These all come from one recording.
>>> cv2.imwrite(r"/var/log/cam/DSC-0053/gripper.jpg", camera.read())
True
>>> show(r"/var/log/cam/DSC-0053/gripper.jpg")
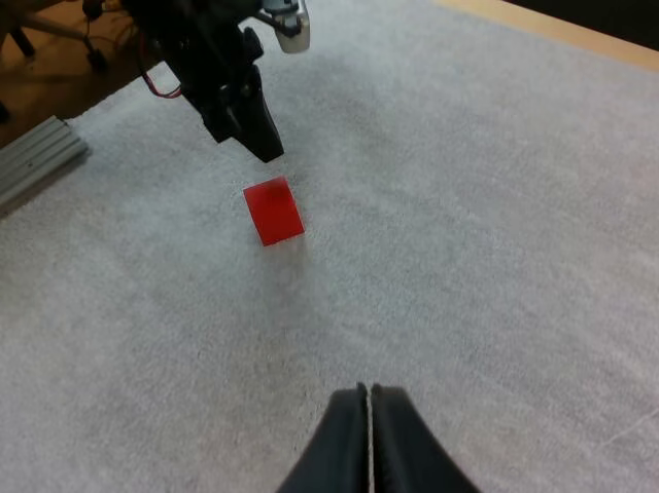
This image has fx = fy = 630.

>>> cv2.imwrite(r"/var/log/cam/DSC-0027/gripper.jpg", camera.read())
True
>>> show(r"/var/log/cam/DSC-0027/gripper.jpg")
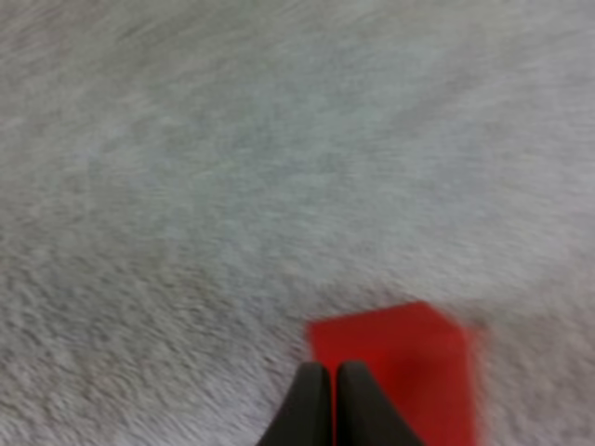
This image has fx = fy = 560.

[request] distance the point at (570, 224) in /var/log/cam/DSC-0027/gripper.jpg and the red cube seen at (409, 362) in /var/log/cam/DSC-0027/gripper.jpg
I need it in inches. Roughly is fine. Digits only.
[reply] 3
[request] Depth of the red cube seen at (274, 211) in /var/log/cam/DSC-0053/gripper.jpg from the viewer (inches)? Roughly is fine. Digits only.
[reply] 21
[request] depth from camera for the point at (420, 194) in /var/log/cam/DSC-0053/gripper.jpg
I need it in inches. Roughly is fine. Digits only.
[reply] 22
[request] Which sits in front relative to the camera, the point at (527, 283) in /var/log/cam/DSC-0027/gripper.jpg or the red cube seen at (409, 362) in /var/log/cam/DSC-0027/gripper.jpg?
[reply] red cube seen at (409, 362) in /var/log/cam/DSC-0027/gripper.jpg
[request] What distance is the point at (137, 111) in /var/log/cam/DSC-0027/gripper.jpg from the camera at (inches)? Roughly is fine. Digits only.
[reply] 6
